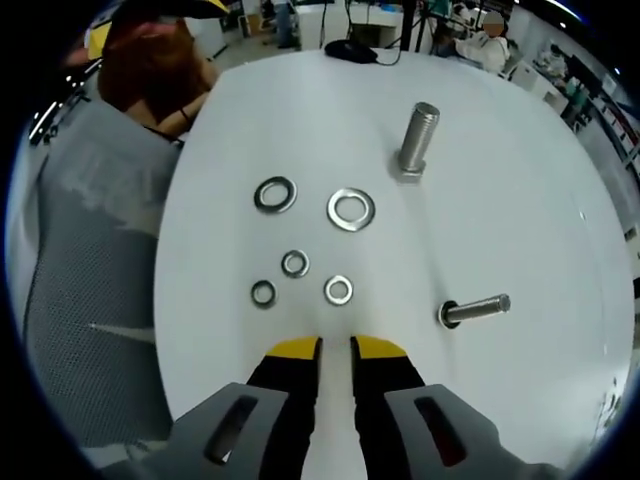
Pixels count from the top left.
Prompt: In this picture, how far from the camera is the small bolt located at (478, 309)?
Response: Somewhere near 8.6 centimetres.

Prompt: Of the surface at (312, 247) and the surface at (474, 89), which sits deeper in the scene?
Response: The surface at (474, 89) is the farther one.

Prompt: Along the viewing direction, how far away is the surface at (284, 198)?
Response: The depth is 16.4 centimetres.

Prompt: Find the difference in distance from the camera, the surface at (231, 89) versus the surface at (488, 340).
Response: It's 14.8 centimetres deeper.

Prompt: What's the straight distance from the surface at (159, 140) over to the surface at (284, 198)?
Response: roughly 22.8 centimetres

